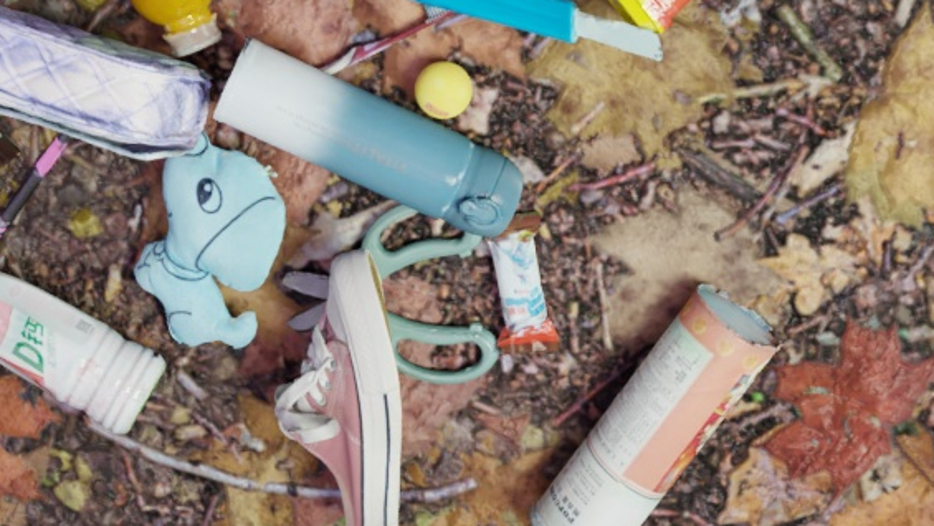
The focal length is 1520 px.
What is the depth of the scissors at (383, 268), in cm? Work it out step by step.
Opposite edges: (297, 329), (490, 331)
Actual span across the view ≈ 14.3 cm
Apparent span = √((490 - 297)² + (331 - 329)²) = 193 px
Distance from the camera = focal length × actual span / apparent span = 1520 × 14.3 / 193 = 112.6 cm
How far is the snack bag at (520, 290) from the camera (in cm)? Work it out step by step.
Opposite edges: (518, 215), (530, 348)
Actual span across the view ≈ 9.7 cm
Apparent span = √((530 - 518)² + (348 - 215)²) = 134 px
Distance from the camera = focal length × actual span / apparent span = 1520 × 9.7 / 134 = 110.0 cm
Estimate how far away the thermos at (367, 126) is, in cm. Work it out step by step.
Opposite edges: (228, 77), (518, 208)
Actual span across the view ≈ 22.3 cm
Apparent span = √((518 - 228)² + (208 - 77)²) = 318 px
Distance from the camera = focal length × actual span / apparent span = 1520 × 22.3 / 318 = 106.6 cm
